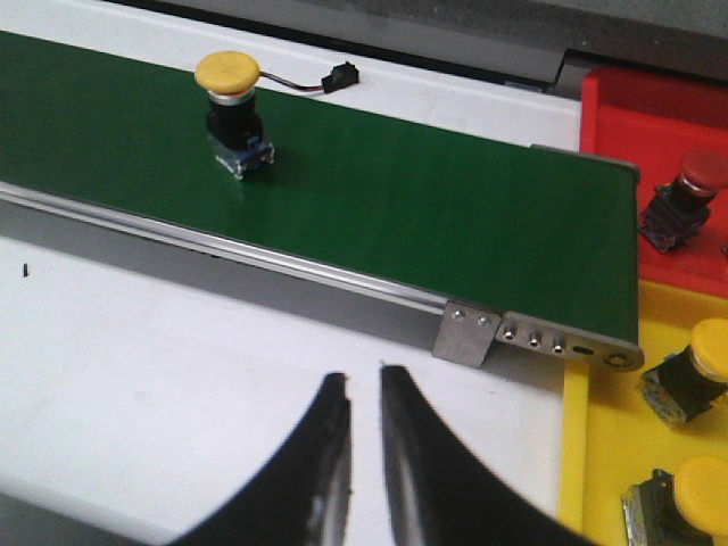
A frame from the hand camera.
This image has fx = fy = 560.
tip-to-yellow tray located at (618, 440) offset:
16 centimeters right; 16 centimeters down; 19 centimeters forward
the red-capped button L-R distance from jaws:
24 centimeters right
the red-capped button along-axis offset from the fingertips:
30 centimeters
